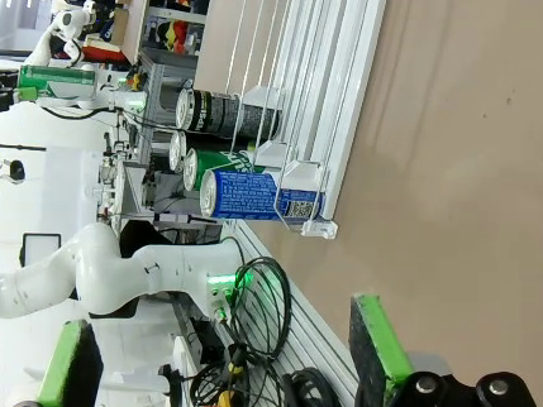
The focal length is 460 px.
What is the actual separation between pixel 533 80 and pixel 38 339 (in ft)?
12.098

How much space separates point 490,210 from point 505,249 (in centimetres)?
3.3

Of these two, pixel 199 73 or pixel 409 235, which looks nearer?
pixel 409 235

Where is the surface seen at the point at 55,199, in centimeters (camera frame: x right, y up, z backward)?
(-130.0, 2.1, -256.1)

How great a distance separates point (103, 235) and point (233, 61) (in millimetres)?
475

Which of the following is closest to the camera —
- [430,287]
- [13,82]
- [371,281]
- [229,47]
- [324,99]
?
[430,287]

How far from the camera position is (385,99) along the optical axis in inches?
17.64

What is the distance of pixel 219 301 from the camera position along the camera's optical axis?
3.564 ft

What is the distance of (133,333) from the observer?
352.7cm

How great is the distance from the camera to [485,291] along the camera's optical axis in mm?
326

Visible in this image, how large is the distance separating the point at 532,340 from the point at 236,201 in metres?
0.314

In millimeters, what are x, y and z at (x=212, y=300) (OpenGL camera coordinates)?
(-142, -233, -1083)

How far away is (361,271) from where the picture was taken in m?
0.473

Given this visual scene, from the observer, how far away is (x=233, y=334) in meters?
1.043

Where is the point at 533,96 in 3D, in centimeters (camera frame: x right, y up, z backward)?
(19.2, 7.6, -29.2)

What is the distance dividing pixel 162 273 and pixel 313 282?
0.554 m

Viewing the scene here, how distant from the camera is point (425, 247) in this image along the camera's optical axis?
0.390 meters

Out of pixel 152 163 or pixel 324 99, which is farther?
pixel 152 163

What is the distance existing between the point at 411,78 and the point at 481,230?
0.163 metres

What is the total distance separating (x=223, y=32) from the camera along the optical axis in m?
0.923

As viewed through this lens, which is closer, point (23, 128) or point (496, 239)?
point (496, 239)

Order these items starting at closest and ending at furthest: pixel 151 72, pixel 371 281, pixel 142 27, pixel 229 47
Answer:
pixel 371 281, pixel 229 47, pixel 142 27, pixel 151 72

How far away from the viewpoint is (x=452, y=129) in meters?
0.367
